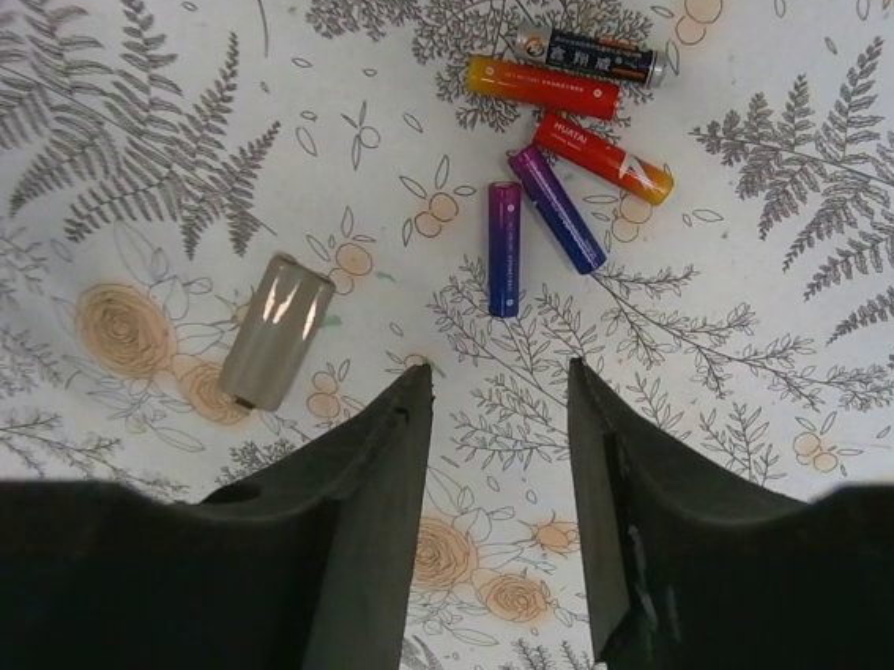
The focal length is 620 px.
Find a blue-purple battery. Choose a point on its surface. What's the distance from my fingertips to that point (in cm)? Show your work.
Where the fingertips would meet: pixel (499, 378), depth ≈ 14.9 cm
Blue-purple battery: pixel (506, 193), depth ≈ 18.7 cm
Forward = object depth − fingertip depth = 18.7 − 14.9 = 3.8 cm
Right of the fingertips ≈ 0.2 cm
Down from the fingertips ≈ -5.1 cm
Distance = √(forward² + right² + down²) = √(3.8² + 0.2² + (-5.1)²) = 6.4 cm
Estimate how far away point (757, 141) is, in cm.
18.1
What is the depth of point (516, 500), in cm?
24.0
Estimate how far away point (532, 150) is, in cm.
18.2
